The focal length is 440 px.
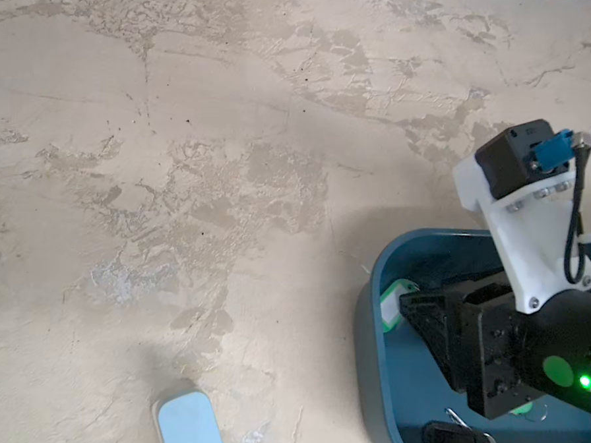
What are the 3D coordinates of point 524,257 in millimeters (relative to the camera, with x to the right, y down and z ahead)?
(116, 19, 255)

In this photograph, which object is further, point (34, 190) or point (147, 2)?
point (147, 2)

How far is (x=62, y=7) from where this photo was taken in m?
0.433

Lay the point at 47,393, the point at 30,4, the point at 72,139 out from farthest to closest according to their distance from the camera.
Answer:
the point at 30,4 → the point at 72,139 → the point at 47,393

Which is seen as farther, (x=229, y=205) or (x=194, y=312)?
(x=229, y=205)

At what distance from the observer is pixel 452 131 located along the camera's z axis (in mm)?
465

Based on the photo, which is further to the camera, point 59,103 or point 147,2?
point 147,2

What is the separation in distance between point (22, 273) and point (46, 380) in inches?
3.22

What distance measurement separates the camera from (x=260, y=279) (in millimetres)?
356

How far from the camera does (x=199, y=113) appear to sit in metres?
0.412

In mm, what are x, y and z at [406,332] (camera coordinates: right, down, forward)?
(84, 84, 365)

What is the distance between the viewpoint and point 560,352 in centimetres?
24.1

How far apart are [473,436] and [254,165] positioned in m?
0.259

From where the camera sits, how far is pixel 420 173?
43.5cm

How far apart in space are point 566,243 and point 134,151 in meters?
0.314

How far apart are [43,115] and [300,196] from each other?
239mm

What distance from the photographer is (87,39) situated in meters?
0.422

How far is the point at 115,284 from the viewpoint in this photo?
0.327 metres

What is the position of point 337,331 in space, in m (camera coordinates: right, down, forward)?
(0.030, 0.082, 0.352)

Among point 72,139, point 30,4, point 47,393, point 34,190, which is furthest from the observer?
point 30,4

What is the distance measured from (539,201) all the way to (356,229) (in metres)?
0.156

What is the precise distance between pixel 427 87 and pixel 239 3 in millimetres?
208

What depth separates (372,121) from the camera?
1.476 feet
